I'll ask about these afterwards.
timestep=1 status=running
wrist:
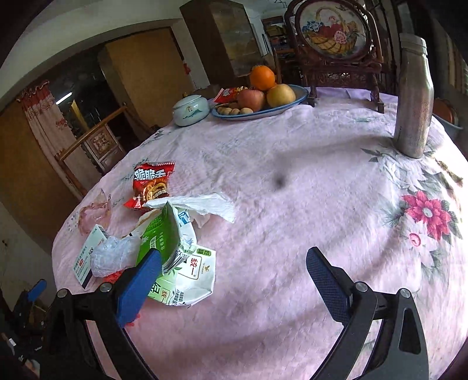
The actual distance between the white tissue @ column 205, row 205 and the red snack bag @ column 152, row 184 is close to 121 mm.
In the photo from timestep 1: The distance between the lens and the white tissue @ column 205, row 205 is 210 mm.
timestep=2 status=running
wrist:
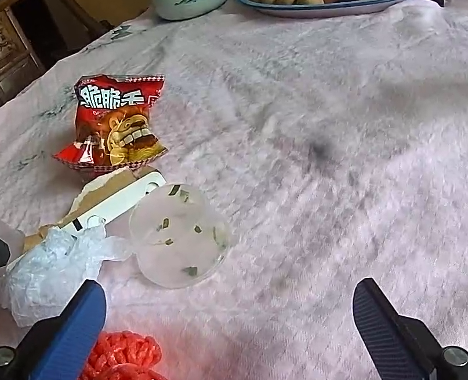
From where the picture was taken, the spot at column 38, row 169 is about 319 mm away.
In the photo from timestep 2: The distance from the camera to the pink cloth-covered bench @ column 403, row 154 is 207 mm.
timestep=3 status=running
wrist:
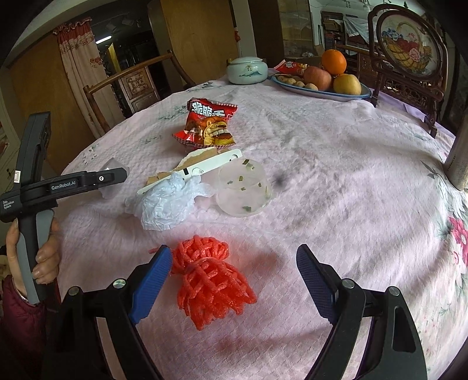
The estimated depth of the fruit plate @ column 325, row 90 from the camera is 366 mm.
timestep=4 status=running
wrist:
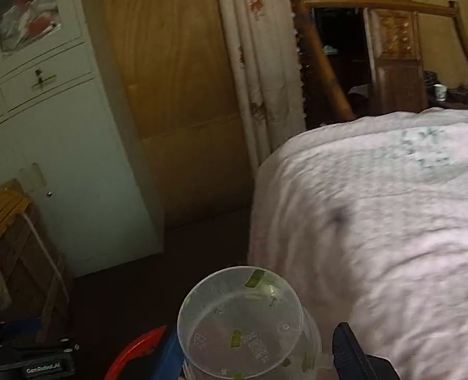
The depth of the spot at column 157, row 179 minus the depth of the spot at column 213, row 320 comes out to 1580 mm.
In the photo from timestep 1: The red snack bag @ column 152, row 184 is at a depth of 271 mm.
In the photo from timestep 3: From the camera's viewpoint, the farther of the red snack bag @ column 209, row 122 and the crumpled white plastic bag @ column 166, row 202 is the red snack bag.
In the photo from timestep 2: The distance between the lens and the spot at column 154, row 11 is 612 mm.
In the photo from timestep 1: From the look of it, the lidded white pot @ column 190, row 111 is 532 mm from the camera.
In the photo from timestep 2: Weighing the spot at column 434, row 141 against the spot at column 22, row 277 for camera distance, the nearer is the spot at column 22, row 277.
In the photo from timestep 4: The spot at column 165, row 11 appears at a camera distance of 1335 mm.
